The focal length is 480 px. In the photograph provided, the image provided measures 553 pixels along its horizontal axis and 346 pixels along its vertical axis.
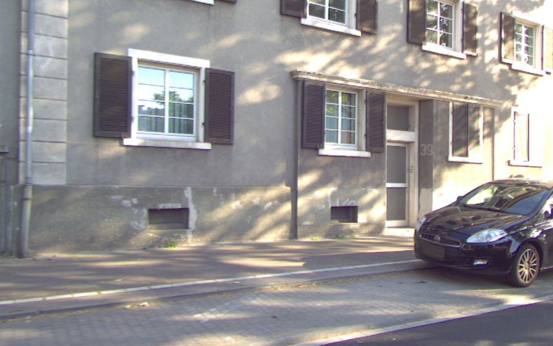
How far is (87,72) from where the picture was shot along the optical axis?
8.60m

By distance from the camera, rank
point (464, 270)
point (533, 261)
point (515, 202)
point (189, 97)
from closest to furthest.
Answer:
1. point (533, 261)
2. point (464, 270)
3. point (515, 202)
4. point (189, 97)

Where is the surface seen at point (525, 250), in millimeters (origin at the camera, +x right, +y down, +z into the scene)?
(3647, 1082, 6856)

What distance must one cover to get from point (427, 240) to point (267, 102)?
4754mm

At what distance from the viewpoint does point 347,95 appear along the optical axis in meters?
12.0

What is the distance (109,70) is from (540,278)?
7.92 meters

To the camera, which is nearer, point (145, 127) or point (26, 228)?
point (26, 228)

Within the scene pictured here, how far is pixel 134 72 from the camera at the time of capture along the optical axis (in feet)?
30.3

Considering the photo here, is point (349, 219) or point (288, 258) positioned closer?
point (288, 258)

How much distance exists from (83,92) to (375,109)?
6.53 metres

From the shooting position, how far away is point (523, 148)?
14688 mm

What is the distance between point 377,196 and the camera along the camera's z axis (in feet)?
38.3

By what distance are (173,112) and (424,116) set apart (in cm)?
667

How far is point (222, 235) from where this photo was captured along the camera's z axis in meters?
9.73

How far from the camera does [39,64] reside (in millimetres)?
8197

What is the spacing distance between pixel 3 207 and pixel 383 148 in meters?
8.50

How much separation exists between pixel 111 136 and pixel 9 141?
1592 mm

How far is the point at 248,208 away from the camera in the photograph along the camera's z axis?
10.0 metres

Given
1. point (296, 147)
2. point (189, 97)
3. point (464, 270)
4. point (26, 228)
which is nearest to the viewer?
point (464, 270)

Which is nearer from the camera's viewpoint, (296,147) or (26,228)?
(26,228)

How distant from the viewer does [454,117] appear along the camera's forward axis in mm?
12977

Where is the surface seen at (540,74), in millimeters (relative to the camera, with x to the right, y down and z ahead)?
(8558, -3049, 15190)

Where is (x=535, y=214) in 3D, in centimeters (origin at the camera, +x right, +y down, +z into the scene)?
(389, 60, 703)
